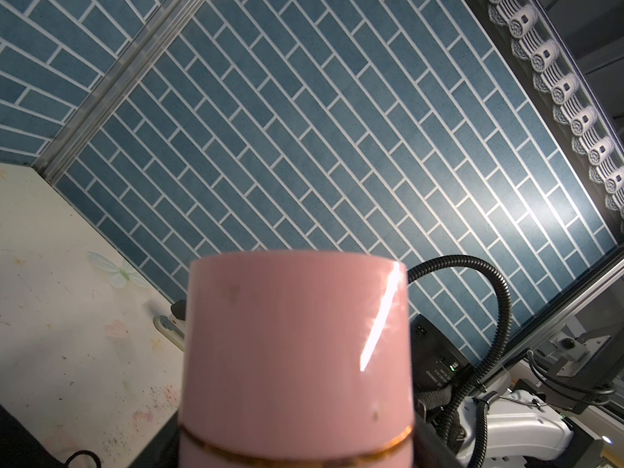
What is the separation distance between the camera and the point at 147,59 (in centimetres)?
53.0

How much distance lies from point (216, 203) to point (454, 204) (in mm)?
537

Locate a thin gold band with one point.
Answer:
(293, 462)

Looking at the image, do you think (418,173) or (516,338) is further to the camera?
(516,338)

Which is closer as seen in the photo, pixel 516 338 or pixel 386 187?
pixel 386 187

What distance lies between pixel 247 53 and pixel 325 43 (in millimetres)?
161

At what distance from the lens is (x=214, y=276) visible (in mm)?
61

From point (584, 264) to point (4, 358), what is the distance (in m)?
1.056

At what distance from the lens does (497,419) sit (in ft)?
1.023

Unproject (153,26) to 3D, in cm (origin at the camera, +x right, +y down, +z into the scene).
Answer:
(-31.2, -38.0, 51.9)

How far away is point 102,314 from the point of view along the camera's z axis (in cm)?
36.9

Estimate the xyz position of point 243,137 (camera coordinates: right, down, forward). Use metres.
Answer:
(-0.151, -0.193, 0.574)

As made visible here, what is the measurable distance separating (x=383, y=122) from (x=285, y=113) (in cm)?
21.2

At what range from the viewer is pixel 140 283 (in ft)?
1.649

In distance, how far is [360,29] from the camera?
57.1 centimetres

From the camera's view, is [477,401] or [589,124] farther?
[589,124]

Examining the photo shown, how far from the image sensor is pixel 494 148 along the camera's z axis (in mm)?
616

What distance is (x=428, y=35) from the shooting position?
0.580 m
